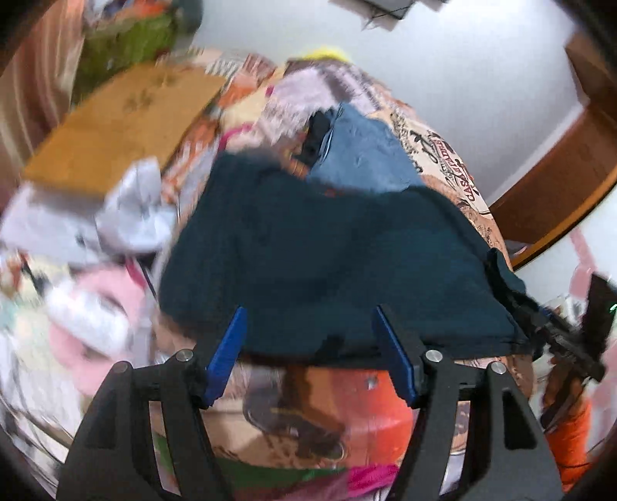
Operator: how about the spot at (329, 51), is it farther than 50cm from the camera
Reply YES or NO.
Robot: YES
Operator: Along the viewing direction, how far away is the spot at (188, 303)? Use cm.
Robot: approximately 13.3cm
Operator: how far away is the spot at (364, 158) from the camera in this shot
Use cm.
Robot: approximately 39.9cm
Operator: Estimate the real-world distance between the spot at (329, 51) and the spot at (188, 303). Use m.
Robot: approximately 1.578m
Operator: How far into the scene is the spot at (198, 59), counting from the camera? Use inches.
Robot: approximately 23.0in
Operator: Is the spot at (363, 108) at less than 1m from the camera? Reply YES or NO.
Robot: YES
